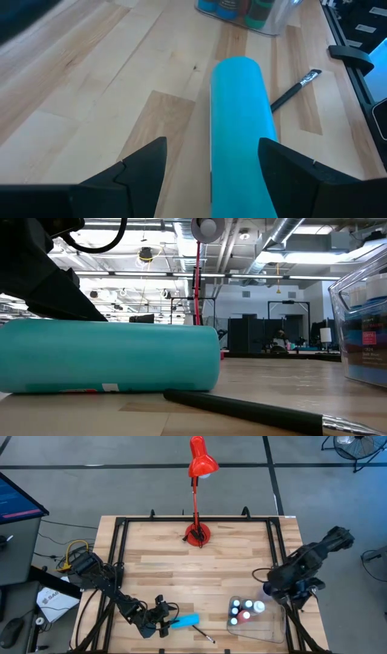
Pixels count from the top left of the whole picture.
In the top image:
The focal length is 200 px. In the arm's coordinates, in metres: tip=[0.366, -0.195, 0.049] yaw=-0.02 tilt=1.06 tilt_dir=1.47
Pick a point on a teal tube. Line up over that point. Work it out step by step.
Teal tube: pixel (239, 128)
Where the gripper would land: (197, 182)
Offset right in the picture ≈ 0.022 m
Offset up in the picture ≈ 0.020 m
Picture right, in the arm's axes = (cos(yaw), sin(yaw)) = (cos(-0.02), sin(-0.02)) = (1.000, -0.020)
Picture up, in the arm's axes = (-sin(yaw), cos(yaw)) = (0.020, 1.000)
Move = offset right × picture right + offset up × picture up = 0.022 × (1.000, -0.020) + 0.020 × (0.020, 1.000) = (0.022, 0.020) m
Target = tip + move = (0.366, -0.195) + (0.022, 0.020) = (0.388, -0.175) m
Distance to move = √(0.022² + 0.020²) = 0.030 m
Lined up already (within 0.02 m)? 0.030 ≥ 0.02, so no
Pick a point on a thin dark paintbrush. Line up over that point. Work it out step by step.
Thin dark paintbrush: pixel (294, 91)
Where the gripper would land: (197, 182)
Offset right in the picture ≈ 0.112 m
Offset up in the picture ≈ 0.106 m
Picture right, in the arm's axes = (cos(yaw), sin(yaw)) = (cos(-0.02), sin(-0.02)) = (1.000, -0.020)
Picture up, in the arm's axes = (-sin(yaw), cos(yaw)) = (0.020, 1.000)
Move = offset right × picture right + offset up × picture up = 0.112 × (1.000, -0.020) + 0.106 × (0.020, 1.000) = (0.114, 0.104) m
Target = tip + move = (0.366, -0.195) + (0.114, 0.104) = (0.480, -0.091) m
Distance to move = √(0.114² + 0.104²) = 0.154 m
Lined up already (within 0.02 m)? 0.154 ≥ 0.02, so no
